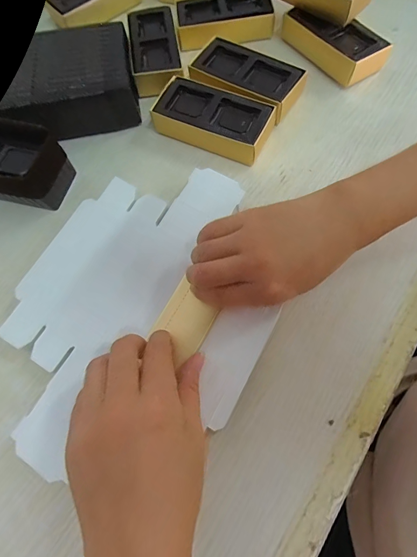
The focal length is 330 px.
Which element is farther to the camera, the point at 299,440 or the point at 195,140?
the point at 195,140

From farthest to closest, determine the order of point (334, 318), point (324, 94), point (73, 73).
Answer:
point (324, 94), point (73, 73), point (334, 318)

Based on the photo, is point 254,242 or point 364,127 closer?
point 254,242

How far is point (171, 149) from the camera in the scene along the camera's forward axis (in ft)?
1.09

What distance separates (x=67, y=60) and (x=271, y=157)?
231 millimetres

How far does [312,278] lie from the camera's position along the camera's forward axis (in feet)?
0.74

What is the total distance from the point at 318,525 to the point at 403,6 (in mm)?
542

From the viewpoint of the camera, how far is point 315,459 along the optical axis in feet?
0.82

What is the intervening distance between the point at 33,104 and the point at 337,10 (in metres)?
0.33

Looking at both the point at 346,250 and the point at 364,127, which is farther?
the point at 364,127

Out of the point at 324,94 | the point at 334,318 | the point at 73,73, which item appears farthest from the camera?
the point at 324,94

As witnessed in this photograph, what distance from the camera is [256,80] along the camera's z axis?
330mm

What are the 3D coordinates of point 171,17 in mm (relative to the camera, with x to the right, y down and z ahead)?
(-45, -315, 356)

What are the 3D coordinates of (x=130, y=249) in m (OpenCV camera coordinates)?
(-0.066, -0.028, 0.287)

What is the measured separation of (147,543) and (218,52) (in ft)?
1.34

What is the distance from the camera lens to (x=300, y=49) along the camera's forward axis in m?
0.35

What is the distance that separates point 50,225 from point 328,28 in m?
0.36

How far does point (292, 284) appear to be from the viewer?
0.22m

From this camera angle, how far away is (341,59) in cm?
31.5

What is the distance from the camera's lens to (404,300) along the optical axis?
27.0 centimetres

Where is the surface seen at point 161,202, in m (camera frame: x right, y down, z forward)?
(-0.041, -0.070, 0.291)

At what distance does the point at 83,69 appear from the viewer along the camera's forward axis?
0.30 meters

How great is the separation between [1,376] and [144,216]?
0.17m
